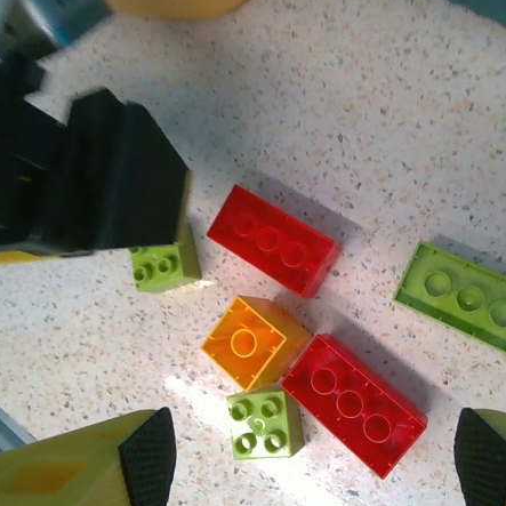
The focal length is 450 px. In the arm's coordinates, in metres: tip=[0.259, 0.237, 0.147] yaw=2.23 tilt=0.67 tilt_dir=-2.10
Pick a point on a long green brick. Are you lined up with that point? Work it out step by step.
Long green brick: pixel (474, 298)
Going straight down, the gripper lands at: (391, 378)
Error right in the picture ≈ 0.040 m
Error up in the picture ≈ 0.036 m
Picture right, in the arm's axes = (cos(yaw), sin(yaw)) = (cos(2.23), sin(2.23)) = (-0.612, 0.790)
Picture up, in the arm's axes = (-sin(yaw), cos(yaw)) = (-0.790, -0.612)
Move = error right · picture right + error up · picture up = 0.040 · (-0.612, 0.790) + 0.036 · (-0.790, -0.612) = (-0.053, 0.010) m
New position = tip + move = (0.259, 0.237) + (-0.053, 0.010) = (0.206, 0.247) m
Distance to move = √((-0.053)² + 0.010²) = 0.054 m
Lined up (within 0.02 m)? 0.054 ≥ 0.02, so no
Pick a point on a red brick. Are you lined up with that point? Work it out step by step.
Red brick: pixel (354, 404)
Going straight down, the gripper lands at: (391, 378)
Error right in the picture ≈ -0.015 m
Error up in the picture ≈ -0.011 m
Picture right, in the arm's axes = (cos(yaw), sin(yaw)) = (cos(2.23), sin(2.23)) = (-0.612, 0.790)
Picture up, in the arm's axes = (-sin(yaw), cos(yaw)) = (-0.790, -0.612)
Move = error right · picture right + error up · picture up = -0.015 · (-0.612, 0.790) + (-0.011) · (-0.790, -0.612) = (0.018, -0.005) m
New position = tip + move = (0.259, 0.237) + (0.018, -0.005) = (0.277, 0.232) m
Distance to move = √(0.018² + (-0.005)²) = 0.019 m
Lined up (within 0.02 m)? 0.019 < 0.02, so yes
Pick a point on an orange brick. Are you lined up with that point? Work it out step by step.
Orange brick: pixel (247, 339)
Going straight down, the gripper lands at: (391, 378)
Error right in the picture ≈ -0.062 m
Error up in the picture ≈ 0.019 m
Picture right, in the arm's axes = (cos(yaw), sin(yaw)) = (cos(2.23), sin(2.23)) = (-0.612, 0.790)
Picture up, in the arm's axes = (-sin(yaw), cos(yaw)) = (-0.790, -0.612)
Move = error right · picture right + error up · picture up = -0.062 · (-0.612, 0.790) + 0.019 · (-0.790, -0.612) = (0.023, -0.061) m
New position = tip + move = (0.259, 0.237) + (0.023, -0.061) = (0.282, 0.176) m
Distance to move = √(0.023² + (-0.061)²) = 0.065 m
Lined up (within 0.02 m)? 0.065 ≥ 0.02, so no
